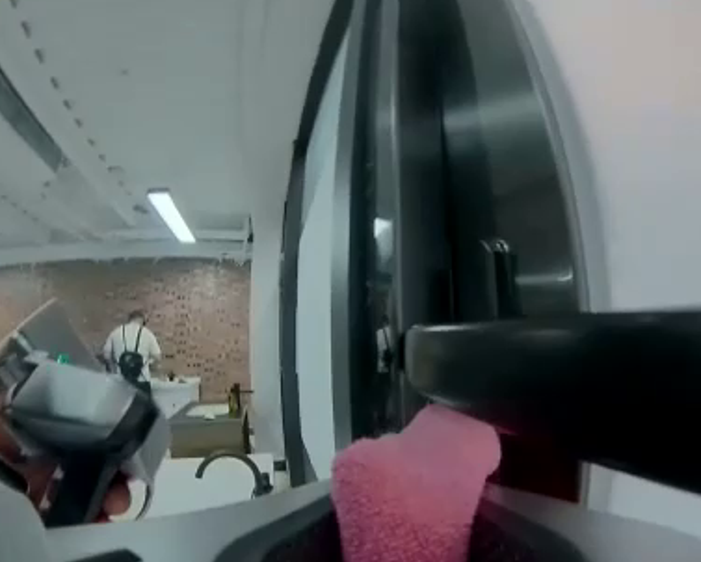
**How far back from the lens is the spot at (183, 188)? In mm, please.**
~2785 millimetres

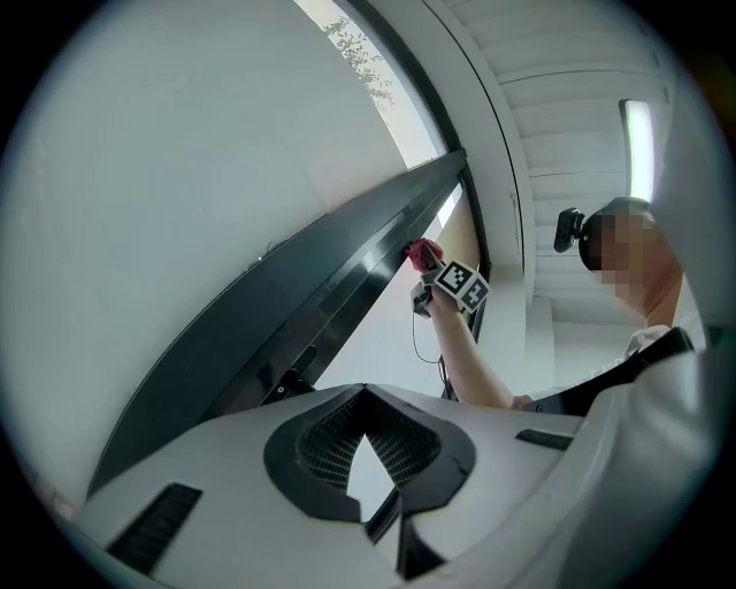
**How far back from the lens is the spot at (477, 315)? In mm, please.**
~910 millimetres

